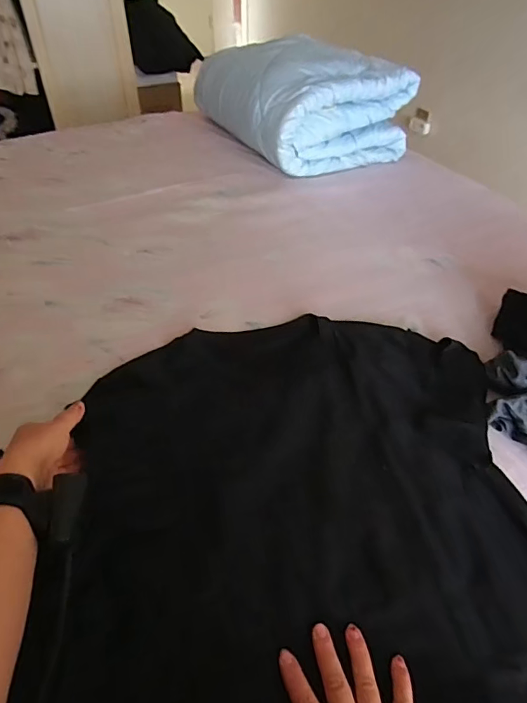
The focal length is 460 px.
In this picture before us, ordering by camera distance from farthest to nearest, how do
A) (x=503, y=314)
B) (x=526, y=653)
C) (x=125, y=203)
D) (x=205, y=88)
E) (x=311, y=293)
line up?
(x=205, y=88) → (x=125, y=203) → (x=311, y=293) → (x=503, y=314) → (x=526, y=653)

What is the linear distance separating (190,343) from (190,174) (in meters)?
0.62

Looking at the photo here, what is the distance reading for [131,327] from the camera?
737 millimetres

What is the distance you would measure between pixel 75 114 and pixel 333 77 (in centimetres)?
153.6

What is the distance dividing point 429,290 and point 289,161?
51.5cm

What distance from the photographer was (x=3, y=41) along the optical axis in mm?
1880

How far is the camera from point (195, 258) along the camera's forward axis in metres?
0.88

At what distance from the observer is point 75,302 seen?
0.79 metres

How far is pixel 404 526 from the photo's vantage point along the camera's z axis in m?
0.51

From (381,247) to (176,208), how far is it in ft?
1.51

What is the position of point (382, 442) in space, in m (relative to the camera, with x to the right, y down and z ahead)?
(0.152, 0.116, 0.586)

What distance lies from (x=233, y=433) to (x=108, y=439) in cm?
15.8

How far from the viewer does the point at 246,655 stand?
0.46 metres

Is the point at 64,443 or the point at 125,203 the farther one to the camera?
the point at 125,203

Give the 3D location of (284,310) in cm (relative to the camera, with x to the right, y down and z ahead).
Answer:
(3.5, -6.9, 77.6)

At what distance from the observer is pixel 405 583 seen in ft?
1.56

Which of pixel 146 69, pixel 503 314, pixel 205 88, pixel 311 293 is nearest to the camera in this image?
pixel 503 314

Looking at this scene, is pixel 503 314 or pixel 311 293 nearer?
pixel 503 314

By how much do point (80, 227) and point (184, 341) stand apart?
0.45 meters

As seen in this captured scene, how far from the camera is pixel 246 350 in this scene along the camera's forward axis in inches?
27.39

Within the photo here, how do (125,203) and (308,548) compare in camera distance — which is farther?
(125,203)

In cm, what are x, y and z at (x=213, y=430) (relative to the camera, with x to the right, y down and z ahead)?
(-6.8, 10.6, 61.4)

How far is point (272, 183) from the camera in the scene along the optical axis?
1141 mm
